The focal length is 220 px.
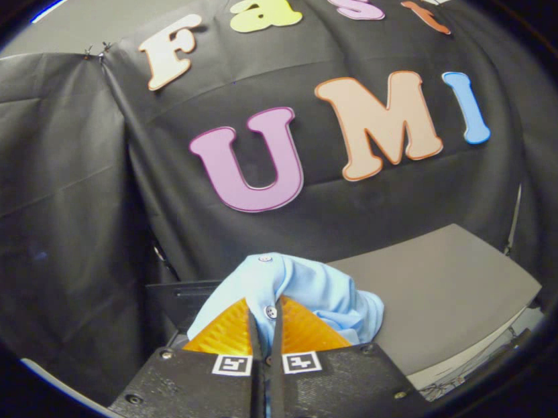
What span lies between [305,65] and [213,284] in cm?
65.0

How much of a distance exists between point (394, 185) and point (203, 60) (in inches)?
27.35

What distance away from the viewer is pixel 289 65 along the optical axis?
0.469 meters

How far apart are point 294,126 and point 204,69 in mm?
340

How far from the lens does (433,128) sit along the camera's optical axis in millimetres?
486

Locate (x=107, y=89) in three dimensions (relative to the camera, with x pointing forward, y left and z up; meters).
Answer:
(0.484, 0.609, 0.496)

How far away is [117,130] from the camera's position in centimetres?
53.0

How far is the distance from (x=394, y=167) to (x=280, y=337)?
0.586 metres

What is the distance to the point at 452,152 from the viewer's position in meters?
0.507

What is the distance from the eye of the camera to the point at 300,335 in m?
0.087

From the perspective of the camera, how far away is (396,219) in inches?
23.00

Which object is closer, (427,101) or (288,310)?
(288,310)

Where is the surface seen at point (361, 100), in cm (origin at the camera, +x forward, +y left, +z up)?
(48.0, -21.8, 32.2)

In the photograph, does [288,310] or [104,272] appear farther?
[104,272]

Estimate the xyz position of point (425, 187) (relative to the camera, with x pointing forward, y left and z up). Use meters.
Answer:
(0.546, -0.436, 0.072)

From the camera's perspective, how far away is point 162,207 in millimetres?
649

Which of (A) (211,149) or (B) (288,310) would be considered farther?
(A) (211,149)

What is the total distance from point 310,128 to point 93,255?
0.704m

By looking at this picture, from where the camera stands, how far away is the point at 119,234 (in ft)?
1.733

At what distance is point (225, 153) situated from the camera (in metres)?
0.567

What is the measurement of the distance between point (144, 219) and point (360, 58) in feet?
2.929
